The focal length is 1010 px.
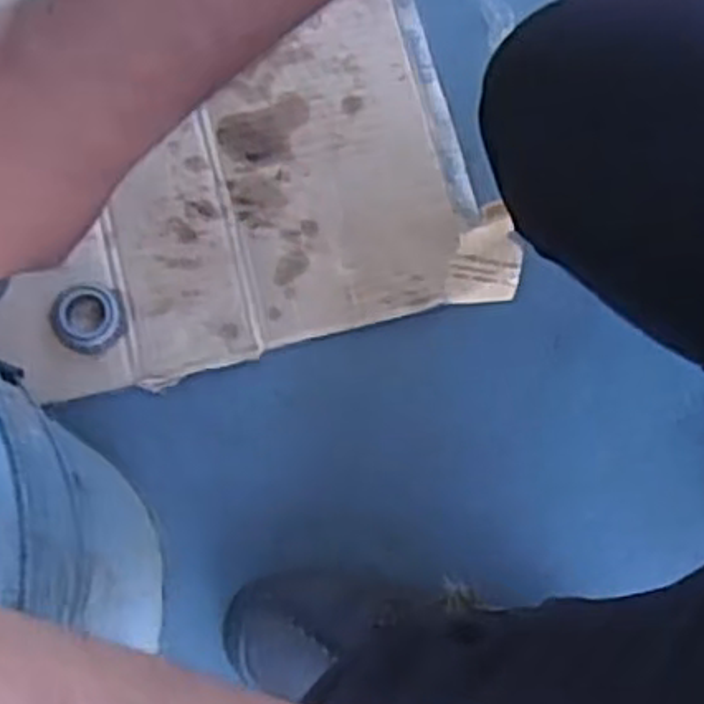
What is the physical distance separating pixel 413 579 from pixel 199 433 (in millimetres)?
197

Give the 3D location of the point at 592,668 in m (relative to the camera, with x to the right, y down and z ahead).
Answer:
(0.072, 0.095, 0.292)

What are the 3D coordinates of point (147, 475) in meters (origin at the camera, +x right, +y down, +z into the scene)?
(-0.153, 0.094, 0.766)

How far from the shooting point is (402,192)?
0.804m

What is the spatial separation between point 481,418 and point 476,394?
0.064 feet

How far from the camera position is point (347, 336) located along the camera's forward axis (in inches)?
30.86

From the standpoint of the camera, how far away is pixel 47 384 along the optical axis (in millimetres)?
777

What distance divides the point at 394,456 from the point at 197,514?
15.4 centimetres

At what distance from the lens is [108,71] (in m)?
0.322

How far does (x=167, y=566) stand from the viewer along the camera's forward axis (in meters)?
0.742

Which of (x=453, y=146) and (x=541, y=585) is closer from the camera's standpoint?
(x=541, y=585)

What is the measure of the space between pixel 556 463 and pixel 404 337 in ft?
0.496

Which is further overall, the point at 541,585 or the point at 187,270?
the point at 187,270

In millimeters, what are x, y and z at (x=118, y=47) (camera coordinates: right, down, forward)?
(-71, -93, 321)

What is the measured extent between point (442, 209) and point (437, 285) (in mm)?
63

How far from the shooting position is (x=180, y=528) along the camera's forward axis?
0.750m

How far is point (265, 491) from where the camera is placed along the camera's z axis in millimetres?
757

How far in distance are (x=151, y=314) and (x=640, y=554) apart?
41.4cm

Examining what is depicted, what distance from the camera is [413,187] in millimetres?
804

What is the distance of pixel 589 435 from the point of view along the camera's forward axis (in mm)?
752
